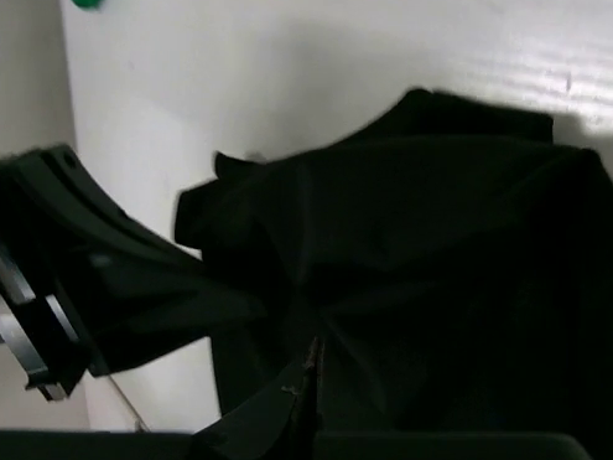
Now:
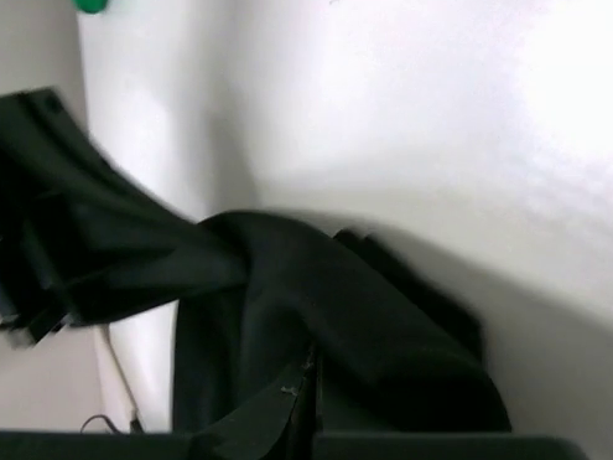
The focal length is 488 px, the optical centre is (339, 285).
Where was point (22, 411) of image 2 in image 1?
hidden
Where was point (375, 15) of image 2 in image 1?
out of view
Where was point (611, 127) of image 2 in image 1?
out of view
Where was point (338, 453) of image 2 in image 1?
on the gripper
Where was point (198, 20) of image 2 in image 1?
out of view
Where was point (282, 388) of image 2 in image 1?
on the gripper
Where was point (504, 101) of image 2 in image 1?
out of view
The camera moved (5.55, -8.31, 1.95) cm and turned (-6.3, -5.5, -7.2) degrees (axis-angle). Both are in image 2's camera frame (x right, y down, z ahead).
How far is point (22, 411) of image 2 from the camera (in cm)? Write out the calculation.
Same point in image 1: hidden, so can't triangulate
Depth by eye ~ 76.4 cm
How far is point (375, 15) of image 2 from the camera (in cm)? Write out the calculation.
Same point in image 1: out of view, so can't triangulate
Depth by eye ~ 14.5 cm
